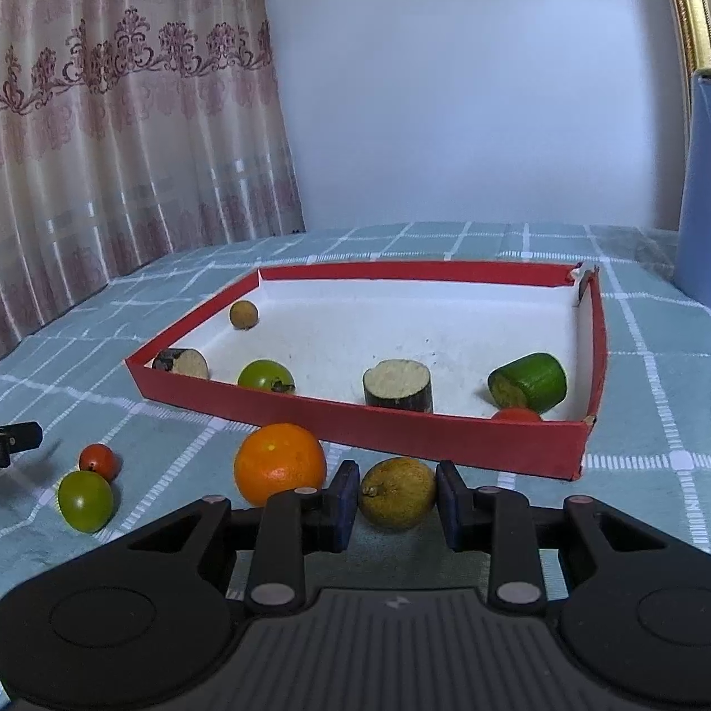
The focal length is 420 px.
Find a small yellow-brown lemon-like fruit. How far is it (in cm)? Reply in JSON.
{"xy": [397, 493], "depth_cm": 13.9}
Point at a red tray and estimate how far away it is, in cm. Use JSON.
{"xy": [345, 429], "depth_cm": 20.5}
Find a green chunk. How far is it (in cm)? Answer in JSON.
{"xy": [529, 381], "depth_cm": 20.0}
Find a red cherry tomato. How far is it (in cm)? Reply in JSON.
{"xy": [97, 460], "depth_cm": 20.1}
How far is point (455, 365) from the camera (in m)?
0.272
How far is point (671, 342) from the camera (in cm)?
26.2
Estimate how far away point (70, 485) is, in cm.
16.9
